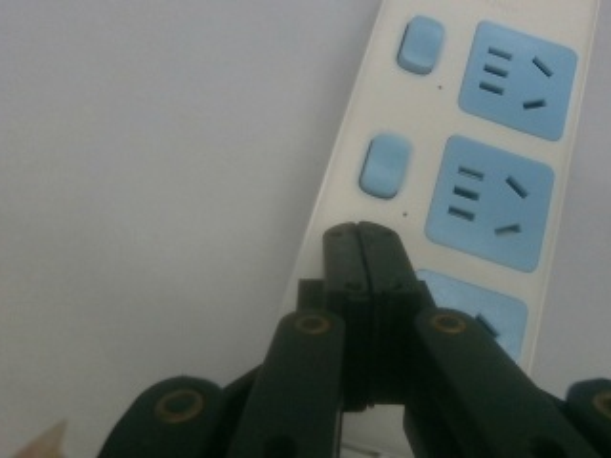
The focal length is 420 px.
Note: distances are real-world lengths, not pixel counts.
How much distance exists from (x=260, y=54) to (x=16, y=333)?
12.7cm

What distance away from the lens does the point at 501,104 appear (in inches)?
4.96

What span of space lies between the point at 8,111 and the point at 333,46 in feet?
0.391

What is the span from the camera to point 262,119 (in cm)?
15.2

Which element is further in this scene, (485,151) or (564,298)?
(564,298)

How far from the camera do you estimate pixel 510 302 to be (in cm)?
11.3

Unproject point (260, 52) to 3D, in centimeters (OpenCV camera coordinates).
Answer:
(-1.7, -6.7, 15.8)

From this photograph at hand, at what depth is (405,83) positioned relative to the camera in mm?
126

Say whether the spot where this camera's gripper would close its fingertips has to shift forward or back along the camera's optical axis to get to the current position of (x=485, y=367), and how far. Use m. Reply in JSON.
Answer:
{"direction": "back", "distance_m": 0.051}

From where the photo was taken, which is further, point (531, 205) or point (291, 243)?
point (291, 243)

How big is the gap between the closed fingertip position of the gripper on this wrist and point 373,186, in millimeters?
22

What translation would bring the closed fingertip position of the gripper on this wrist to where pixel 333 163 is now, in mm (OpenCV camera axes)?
(-5, -28, 9)

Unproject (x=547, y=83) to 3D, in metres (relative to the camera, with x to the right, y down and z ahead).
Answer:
(0.077, -0.046, 0.128)

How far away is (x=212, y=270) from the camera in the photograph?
14.0cm

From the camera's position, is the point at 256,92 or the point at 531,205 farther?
the point at 256,92

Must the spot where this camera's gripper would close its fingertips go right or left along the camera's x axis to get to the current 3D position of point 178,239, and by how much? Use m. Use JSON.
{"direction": "left", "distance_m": 0.056}

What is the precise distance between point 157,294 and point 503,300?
10.7 cm

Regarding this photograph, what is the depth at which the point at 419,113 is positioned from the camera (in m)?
0.124

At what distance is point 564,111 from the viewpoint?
12.6cm

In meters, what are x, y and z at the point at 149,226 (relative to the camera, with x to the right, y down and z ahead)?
(-0.053, -0.001, 0.142)

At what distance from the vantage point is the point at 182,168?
14.7cm

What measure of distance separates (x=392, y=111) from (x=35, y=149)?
0.122m

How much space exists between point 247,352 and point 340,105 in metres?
0.094

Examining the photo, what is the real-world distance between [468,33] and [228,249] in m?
0.106

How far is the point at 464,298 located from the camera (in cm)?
11.3
